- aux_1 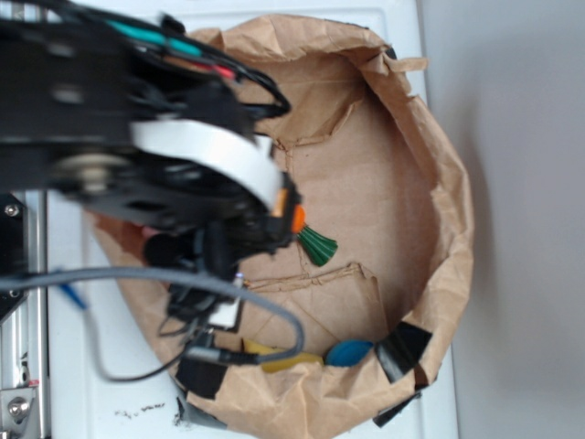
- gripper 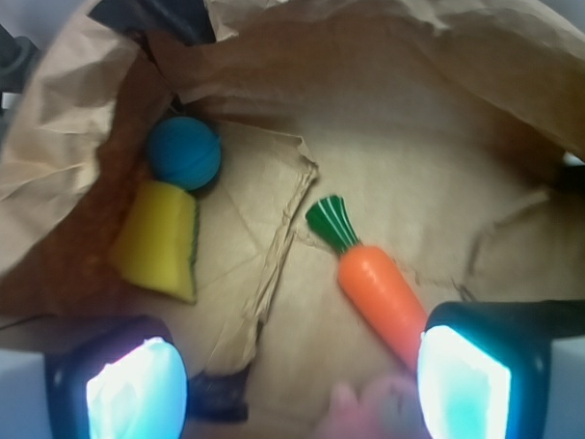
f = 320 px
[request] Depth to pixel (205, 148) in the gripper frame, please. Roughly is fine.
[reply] around 0.18 m
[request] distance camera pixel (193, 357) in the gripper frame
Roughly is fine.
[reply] around 0.17 m
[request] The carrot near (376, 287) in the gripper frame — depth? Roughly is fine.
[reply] around 0.16 m
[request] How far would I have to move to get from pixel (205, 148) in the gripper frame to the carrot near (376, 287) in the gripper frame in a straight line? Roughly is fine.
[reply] around 0.12 m
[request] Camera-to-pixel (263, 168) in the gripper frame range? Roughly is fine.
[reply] around 0.20 m
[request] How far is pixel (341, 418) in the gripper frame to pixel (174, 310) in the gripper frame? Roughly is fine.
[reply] around 0.10 m
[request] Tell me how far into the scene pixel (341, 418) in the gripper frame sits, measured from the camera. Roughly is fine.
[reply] around 0.14 m
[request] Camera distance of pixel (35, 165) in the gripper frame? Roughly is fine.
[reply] around 0.10 m
